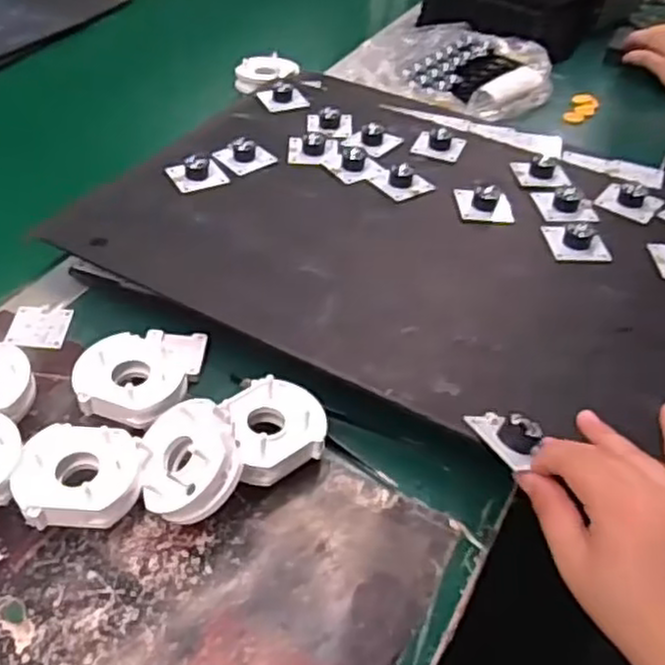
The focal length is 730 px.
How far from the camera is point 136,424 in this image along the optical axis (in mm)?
445

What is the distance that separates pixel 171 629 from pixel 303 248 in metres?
0.30

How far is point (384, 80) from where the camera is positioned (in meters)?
0.85

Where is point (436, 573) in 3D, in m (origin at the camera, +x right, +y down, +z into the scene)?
(0.056, 0.132, 0.405)

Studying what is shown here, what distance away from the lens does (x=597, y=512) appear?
1.200 feet

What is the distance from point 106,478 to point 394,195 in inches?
14.17

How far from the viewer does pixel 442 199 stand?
642mm

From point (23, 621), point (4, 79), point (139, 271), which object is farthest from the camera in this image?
point (4, 79)

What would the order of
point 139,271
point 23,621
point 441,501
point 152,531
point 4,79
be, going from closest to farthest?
point 23,621
point 152,531
point 441,501
point 139,271
point 4,79

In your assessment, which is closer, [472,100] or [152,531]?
[152,531]

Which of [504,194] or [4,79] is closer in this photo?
[504,194]

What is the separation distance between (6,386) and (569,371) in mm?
355

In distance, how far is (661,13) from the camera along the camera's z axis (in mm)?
1199

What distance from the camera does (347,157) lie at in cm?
66.0

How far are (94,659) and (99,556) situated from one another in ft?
0.20

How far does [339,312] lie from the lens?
517 mm

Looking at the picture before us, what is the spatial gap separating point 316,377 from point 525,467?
5.95 inches

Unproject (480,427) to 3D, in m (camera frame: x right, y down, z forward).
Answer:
(0.082, 0.054, 0.425)

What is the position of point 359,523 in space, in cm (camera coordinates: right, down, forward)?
(1.5, 11.3, 43.1)

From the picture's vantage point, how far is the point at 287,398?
1.523 feet

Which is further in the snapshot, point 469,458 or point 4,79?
point 4,79

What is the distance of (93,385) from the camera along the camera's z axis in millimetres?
445

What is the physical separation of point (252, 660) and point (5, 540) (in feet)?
0.52
